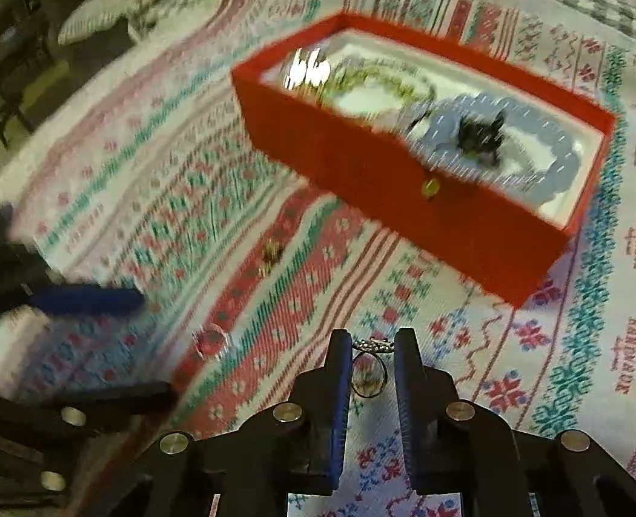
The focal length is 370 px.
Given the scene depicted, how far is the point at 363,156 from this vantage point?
14.7 cm

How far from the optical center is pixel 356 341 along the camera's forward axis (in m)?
0.147

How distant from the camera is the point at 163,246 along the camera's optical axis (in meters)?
0.189

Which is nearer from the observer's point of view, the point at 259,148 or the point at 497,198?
the point at 497,198

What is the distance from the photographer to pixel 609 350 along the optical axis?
11.9cm

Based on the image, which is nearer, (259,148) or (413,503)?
(413,503)

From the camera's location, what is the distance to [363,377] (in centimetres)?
14.0

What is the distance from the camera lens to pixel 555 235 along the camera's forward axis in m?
0.101

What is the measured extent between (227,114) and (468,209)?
0.602 feet

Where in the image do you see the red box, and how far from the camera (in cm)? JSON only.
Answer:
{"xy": [421, 159], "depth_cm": 12.1}

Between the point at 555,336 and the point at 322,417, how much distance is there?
108 millimetres

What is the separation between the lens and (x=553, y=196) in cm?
12.4

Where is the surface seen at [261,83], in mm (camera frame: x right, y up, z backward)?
(-29, 82, -162)

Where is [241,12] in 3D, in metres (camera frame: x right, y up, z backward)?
(-0.105, 0.296, -0.379)

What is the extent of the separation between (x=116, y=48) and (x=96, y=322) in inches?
31.28

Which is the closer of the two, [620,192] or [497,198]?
[497,198]

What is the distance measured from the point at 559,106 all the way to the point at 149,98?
0.314 m

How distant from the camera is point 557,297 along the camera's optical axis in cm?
14.1
